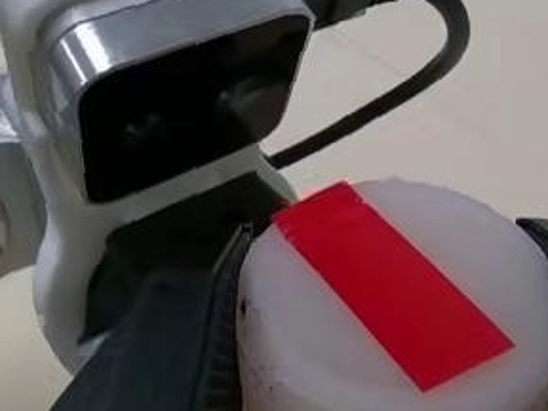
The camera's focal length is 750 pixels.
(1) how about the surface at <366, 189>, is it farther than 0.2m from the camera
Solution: No
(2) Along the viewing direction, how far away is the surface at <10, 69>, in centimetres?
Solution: 12.2
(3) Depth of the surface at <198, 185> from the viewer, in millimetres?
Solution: 149
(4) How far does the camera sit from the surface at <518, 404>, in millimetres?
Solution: 74
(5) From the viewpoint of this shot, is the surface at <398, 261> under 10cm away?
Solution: Yes
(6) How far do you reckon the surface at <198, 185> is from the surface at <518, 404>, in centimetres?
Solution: 8.7
